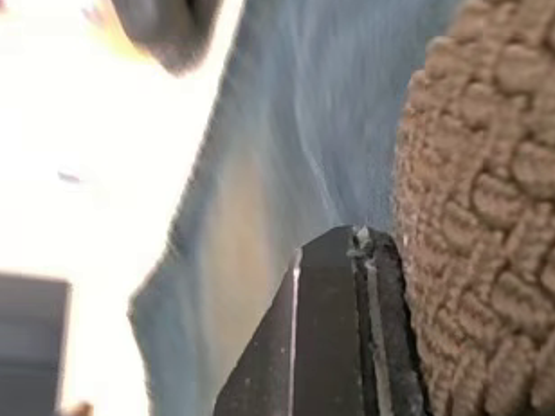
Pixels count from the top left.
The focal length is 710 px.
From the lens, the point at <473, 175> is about 60 mm away.
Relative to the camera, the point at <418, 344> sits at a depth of 64 mm.
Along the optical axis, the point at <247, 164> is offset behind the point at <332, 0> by 89 mm.
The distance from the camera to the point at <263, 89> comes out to 337 mm.
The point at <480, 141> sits 59 mm from the camera.
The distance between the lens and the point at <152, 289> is 519 mm.
